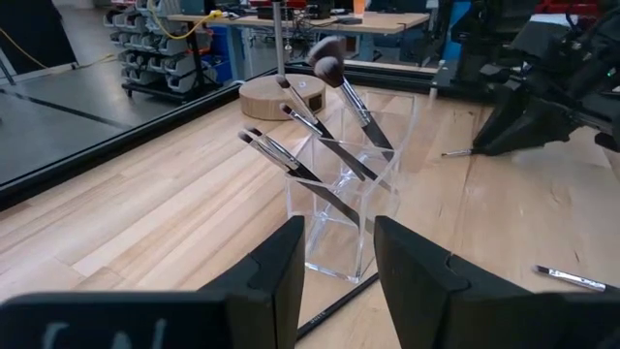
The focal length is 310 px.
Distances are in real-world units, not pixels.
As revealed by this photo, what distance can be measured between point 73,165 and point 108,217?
0.381 feet

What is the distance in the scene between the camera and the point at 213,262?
0.796 ft

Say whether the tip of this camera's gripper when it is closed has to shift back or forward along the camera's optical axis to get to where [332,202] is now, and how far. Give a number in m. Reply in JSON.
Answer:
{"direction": "forward", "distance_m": 0.113}

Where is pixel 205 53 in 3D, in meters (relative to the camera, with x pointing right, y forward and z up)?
(-1.007, 2.948, 1.164)

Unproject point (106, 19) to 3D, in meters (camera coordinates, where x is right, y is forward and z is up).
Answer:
(-1.886, 2.835, 1.436)

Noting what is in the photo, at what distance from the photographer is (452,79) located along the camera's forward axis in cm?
53.3

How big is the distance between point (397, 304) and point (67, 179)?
1.294 ft

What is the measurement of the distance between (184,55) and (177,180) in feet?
9.218

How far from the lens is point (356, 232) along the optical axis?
10.47 inches

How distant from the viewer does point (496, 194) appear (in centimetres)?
30.5

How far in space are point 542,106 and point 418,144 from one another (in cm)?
13.2

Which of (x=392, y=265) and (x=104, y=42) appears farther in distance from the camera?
(x=104, y=42)

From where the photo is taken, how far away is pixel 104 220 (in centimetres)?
28.7

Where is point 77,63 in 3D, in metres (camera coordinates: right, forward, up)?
(-2.985, 3.934, 1.440)

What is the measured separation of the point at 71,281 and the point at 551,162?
0.476m

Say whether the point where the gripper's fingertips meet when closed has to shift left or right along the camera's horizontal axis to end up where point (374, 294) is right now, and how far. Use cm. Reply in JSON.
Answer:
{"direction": "right", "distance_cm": 3.2}

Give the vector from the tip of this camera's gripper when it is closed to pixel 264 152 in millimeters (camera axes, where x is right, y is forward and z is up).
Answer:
(-38, 73, 33)

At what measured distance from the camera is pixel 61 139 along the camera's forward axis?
7.975ft

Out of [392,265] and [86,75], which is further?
[86,75]

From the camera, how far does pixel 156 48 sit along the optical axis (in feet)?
8.734

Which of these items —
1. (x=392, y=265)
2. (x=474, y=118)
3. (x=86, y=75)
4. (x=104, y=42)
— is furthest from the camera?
(x=104, y=42)

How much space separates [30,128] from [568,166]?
3.499 metres

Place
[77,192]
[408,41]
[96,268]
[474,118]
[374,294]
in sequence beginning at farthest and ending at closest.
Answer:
1. [408,41]
2. [474,118]
3. [77,192]
4. [96,268]
5. [374,294]

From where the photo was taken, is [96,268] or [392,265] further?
[96,268]

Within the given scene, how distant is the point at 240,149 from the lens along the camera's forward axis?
0.396 metres

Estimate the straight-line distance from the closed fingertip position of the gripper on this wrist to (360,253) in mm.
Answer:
128

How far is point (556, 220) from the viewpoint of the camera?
0.272m
